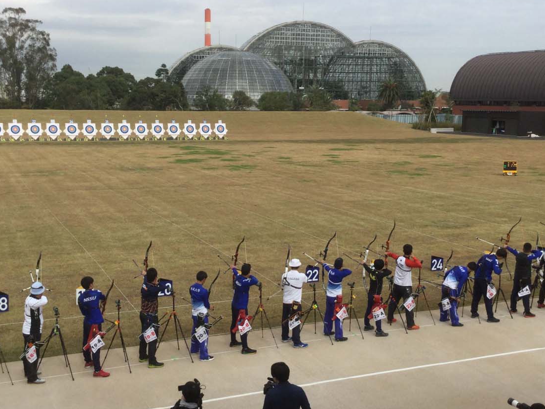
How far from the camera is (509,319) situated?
44.2 feet

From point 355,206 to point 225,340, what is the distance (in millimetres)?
15291

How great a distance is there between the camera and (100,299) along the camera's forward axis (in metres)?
10.6

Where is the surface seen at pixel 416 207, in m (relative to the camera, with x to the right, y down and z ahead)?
(6.08, 0.11, 26.54)

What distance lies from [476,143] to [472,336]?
5790cm

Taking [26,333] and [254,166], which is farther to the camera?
[254,166]

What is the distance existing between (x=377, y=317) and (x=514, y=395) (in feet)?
9.95

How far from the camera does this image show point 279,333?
41.1ft

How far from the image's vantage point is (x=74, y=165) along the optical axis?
40661 millimetres

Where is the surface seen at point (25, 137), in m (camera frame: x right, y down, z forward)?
(-25.97, -7.05, 66.06)

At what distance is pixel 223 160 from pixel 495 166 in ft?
62.4

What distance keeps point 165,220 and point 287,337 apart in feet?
40.2

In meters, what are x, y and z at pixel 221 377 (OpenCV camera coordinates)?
(-0.84, 2.86, 10.39)

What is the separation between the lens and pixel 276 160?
45.6 meters

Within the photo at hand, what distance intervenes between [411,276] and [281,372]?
35.1 ft

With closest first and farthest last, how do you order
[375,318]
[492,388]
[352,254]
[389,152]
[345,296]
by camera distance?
[492,388]
[375,318]
[345,296]
[352,254]
[389,152]

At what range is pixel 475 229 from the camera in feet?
72.8

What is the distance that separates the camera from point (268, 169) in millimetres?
39891

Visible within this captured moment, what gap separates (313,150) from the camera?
179 ft

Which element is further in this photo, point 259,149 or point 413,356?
point 259,149

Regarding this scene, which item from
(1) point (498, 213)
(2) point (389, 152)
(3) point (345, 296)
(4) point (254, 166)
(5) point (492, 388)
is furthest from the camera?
(2) point (389, 152)

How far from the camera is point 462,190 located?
31.6 m
